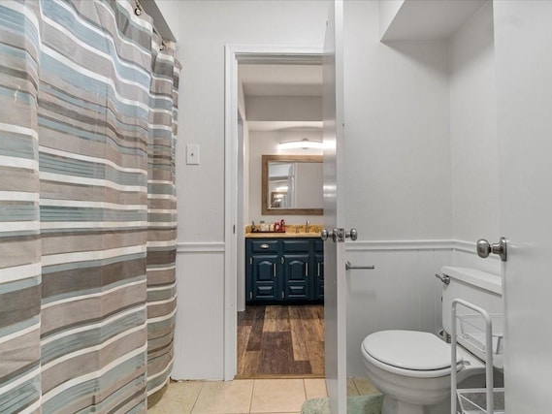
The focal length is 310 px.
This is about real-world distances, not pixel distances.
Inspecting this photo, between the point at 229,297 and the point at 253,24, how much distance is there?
167 centimetres

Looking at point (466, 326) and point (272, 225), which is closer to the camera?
point (466, 326)

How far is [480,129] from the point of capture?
1.61m

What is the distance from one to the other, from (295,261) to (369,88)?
206 centimetres

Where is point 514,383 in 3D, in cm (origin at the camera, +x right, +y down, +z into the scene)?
(64, 48, 81)

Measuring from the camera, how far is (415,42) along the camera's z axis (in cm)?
190

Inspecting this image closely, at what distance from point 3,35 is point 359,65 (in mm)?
1713

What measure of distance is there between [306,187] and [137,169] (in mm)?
2847

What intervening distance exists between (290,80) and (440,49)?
5.50 feet

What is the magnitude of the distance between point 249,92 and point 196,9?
1703mm

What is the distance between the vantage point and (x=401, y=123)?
74.7 inches

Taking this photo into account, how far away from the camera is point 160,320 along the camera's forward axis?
5.35ft

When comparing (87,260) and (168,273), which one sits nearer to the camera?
(87,260)

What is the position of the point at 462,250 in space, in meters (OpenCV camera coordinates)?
(1.09, 0.26, 1.78)

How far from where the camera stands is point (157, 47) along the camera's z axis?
165cm

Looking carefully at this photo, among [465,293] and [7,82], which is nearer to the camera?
[7,82]

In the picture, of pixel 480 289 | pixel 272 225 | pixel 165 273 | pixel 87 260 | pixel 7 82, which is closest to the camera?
pixel 7 82

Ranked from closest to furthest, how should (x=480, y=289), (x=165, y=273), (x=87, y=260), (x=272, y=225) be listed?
(x=87, y=260) < (x=480, y=289) < (x=165, y=273) < (x=272, y=225)

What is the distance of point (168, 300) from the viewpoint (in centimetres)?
168

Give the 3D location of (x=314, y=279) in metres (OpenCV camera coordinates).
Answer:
(0.44, 0.81, 3.43)

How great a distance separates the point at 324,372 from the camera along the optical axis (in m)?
1.93

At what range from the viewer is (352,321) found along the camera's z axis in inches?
74.0

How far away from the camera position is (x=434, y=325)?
6.09 ft
